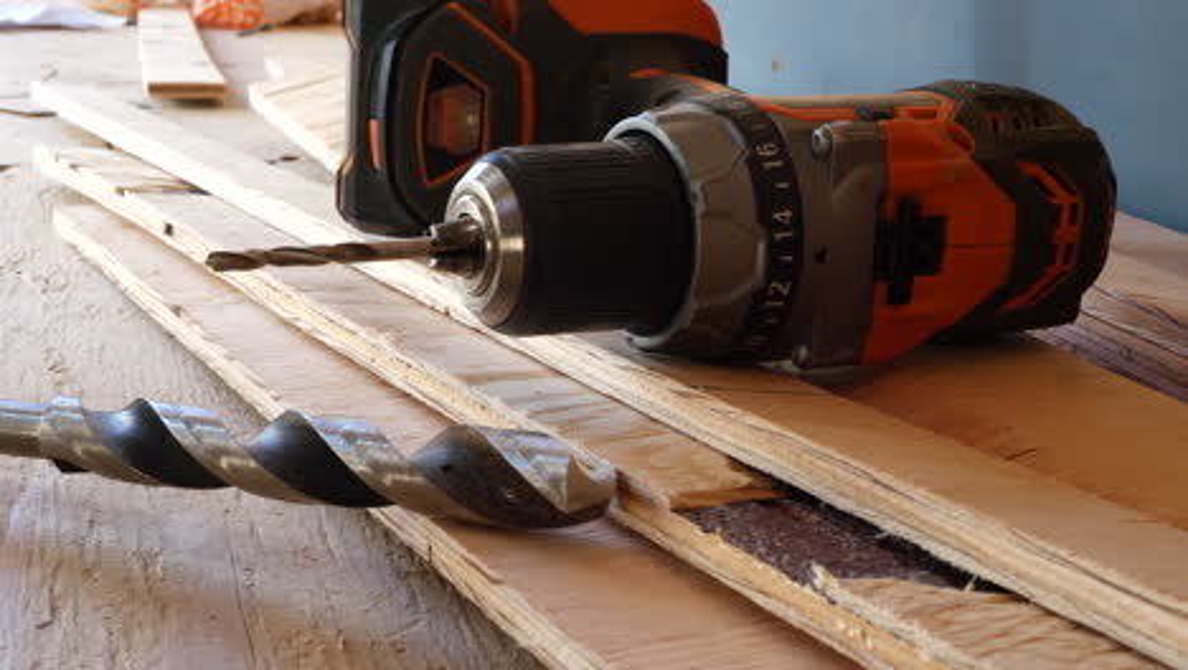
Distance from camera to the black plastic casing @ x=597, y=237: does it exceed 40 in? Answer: no
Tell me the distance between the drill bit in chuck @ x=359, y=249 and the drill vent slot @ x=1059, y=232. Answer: 6.8 in
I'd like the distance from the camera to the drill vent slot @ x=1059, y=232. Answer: 22.0 in, roughly.
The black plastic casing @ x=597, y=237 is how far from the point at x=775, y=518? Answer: It comes to 3.1 in.
